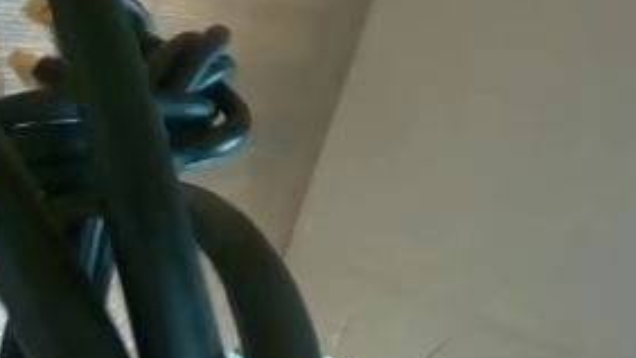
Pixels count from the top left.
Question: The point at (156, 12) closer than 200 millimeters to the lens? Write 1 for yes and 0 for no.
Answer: 0

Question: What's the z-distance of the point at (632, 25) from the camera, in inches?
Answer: Close to 34.0 inches.

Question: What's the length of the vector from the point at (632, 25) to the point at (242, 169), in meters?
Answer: Roughly 0.501 meters in a straight line.

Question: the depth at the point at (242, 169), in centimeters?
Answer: About 67.2 centimeters from the camera.

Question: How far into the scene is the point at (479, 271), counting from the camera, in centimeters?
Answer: The depth is 95.3 centimeters.

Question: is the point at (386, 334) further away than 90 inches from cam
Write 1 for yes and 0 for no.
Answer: 0

